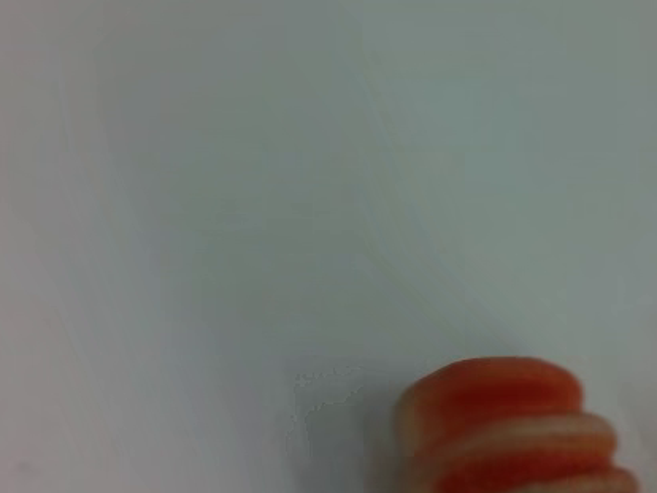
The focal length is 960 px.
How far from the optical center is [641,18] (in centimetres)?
47.0

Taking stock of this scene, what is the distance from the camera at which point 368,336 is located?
0.286m

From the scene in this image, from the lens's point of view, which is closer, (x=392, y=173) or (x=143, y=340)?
(x=143, y=340)

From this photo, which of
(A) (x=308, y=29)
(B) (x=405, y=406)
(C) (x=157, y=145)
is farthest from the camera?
(A) (x=308, y=29)

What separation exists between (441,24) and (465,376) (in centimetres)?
19.8

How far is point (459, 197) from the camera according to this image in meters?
0.340

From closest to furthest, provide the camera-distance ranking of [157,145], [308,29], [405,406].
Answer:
[405,406]
[157,145]
[308,29]

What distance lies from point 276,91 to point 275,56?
17 millimetres

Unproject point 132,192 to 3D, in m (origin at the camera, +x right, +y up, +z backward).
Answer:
(-0.056, 0.015, -0.278)

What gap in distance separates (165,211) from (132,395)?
60mm

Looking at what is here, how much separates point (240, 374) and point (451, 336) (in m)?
0.074

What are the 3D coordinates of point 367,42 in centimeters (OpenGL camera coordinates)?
(1.5, 7.8, -36.7)

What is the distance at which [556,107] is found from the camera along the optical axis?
1.300 feet

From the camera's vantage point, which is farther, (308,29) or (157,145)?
(308,29)

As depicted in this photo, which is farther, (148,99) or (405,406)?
(148,99)

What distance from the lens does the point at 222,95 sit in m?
0.316

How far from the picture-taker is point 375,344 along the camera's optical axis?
11.23 inches

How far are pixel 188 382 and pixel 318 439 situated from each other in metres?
0.038

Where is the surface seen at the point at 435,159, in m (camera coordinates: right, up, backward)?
(0.039, 0.031, -0.346)

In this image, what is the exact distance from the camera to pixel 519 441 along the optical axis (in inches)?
9.10

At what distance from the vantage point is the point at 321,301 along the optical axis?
28.5 centimetres

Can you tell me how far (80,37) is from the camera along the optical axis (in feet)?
0.995

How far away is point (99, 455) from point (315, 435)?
0.188 ft
